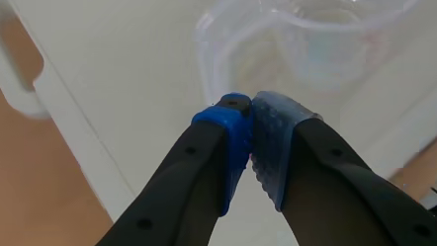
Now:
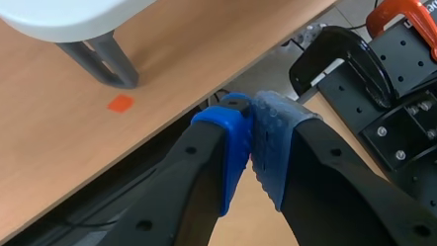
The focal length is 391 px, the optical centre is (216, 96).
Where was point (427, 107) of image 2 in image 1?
out of view
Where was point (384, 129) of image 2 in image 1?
out of view
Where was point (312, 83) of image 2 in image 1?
out of view
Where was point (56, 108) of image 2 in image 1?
out of view
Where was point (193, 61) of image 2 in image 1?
hidden
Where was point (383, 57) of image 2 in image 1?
out of view
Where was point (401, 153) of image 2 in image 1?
out of view
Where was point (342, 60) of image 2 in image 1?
out of view
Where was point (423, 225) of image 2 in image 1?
on the gripper
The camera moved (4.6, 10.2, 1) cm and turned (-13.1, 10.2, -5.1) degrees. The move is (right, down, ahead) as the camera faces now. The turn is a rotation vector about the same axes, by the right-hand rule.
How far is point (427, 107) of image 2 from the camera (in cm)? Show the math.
Match in image 1: out of view, so can't triangulate
Estimated depth ≈ 38.1 cm
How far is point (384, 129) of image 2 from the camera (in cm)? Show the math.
Match in image 1: out of view, so can't triangulate
Estimated depth ≈ 41.0 cm
